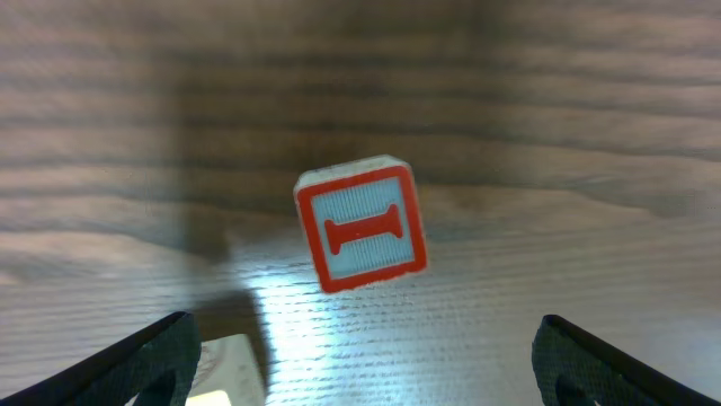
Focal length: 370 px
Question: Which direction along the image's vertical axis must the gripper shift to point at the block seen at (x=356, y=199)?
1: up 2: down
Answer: 1: up

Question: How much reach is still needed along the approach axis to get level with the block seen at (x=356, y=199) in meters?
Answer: 0.010 m.

